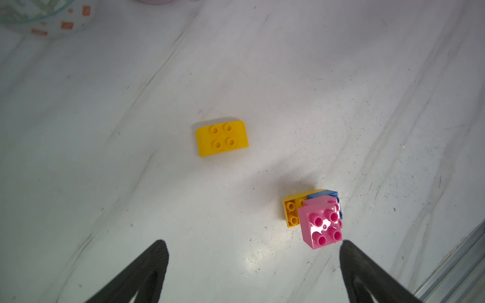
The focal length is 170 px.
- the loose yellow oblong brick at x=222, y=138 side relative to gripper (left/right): Left
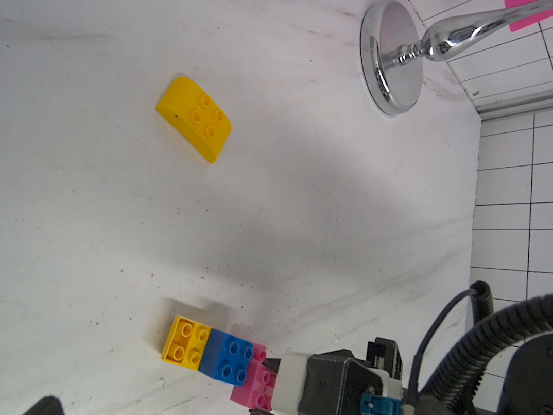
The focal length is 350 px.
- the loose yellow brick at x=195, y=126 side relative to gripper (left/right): Left
